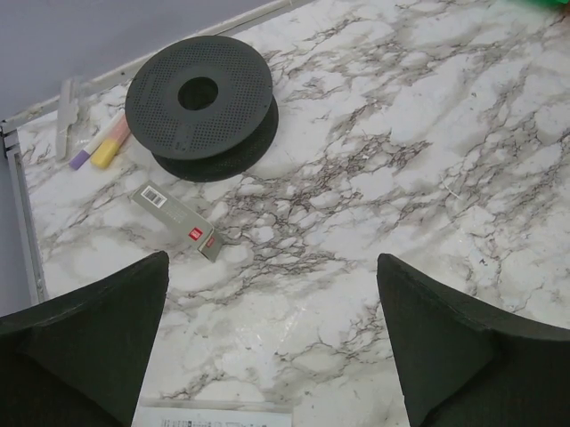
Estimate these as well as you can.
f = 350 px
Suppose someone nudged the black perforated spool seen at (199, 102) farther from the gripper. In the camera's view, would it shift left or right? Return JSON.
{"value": "left"}
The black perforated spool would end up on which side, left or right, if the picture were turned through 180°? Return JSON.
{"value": "right"}
